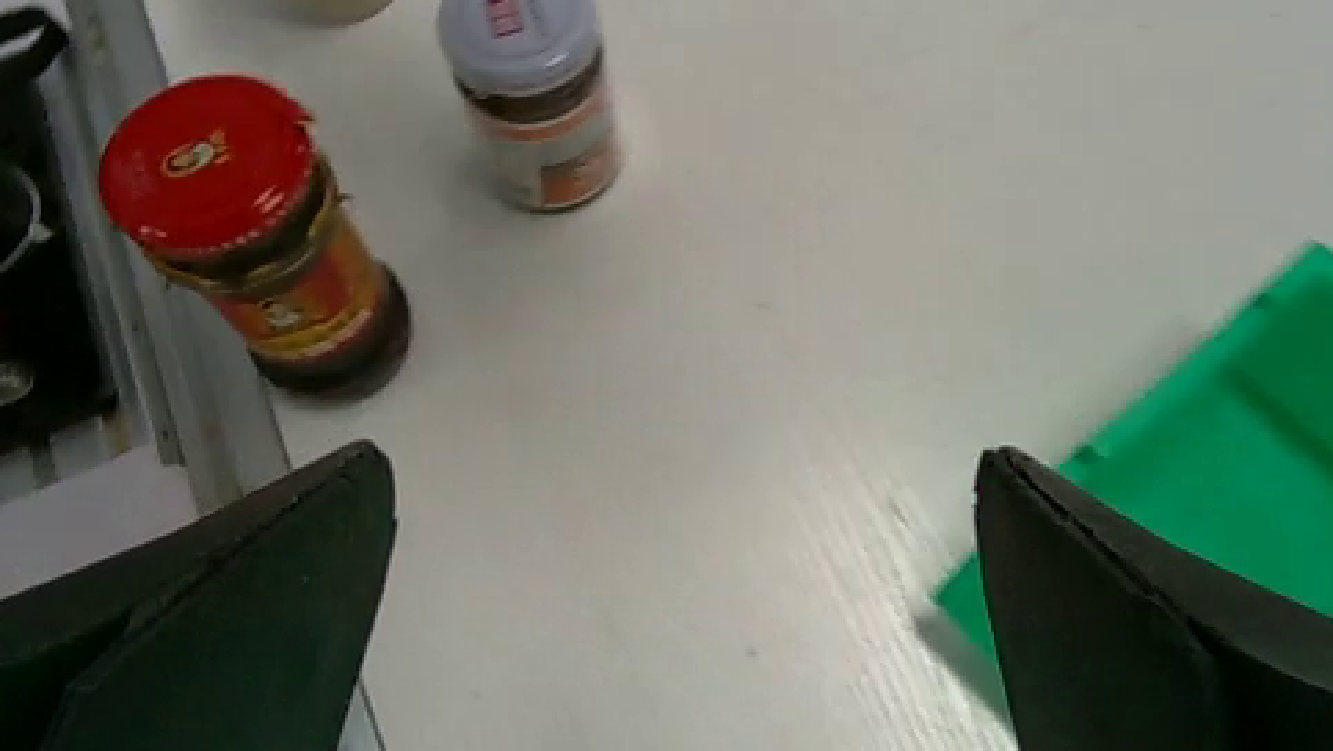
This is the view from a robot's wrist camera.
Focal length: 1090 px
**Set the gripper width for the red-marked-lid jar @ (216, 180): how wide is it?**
2.3 in.

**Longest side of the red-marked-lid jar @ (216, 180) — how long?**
5.4 in.

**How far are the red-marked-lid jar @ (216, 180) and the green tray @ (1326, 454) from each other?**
16.1 in.

